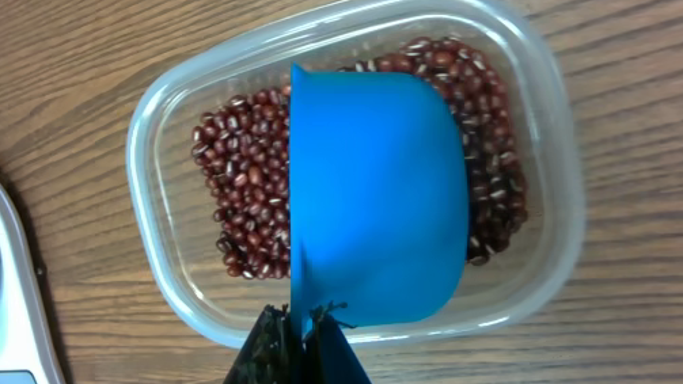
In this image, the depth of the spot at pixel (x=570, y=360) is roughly 8.4 inches.
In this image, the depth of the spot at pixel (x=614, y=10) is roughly 7.3 inches.
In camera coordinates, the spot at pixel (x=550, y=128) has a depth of 5.3 inches.
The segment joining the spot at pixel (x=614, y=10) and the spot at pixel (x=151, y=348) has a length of 12.0 inches.
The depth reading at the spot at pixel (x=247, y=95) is 7.6 inches.
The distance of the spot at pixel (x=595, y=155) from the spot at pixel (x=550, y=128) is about 3.1 inches.
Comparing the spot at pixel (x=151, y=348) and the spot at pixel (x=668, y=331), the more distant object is the spot at pixel (x=151, y=348).
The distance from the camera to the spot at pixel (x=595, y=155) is 7.7 inches.
